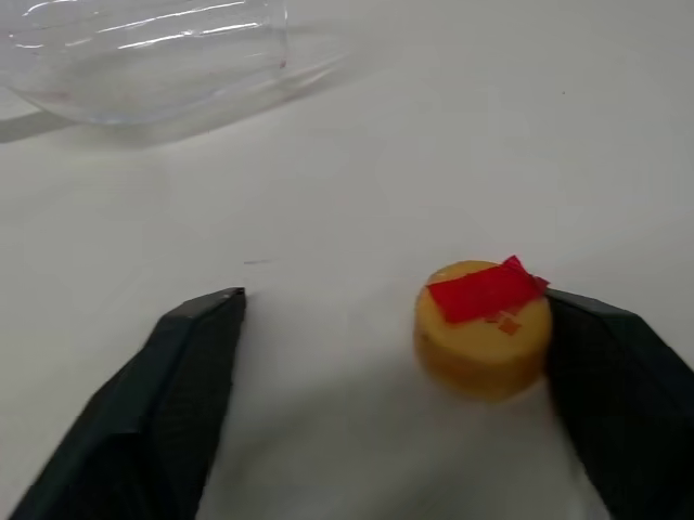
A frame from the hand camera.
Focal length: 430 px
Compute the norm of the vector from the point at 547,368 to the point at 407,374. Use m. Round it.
0.03 m
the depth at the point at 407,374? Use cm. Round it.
9 cm
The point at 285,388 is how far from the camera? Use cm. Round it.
9 cm
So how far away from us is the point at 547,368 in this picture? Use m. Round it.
0.09 m
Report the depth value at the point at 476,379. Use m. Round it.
0.08 m
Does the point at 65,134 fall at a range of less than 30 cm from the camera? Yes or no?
yes
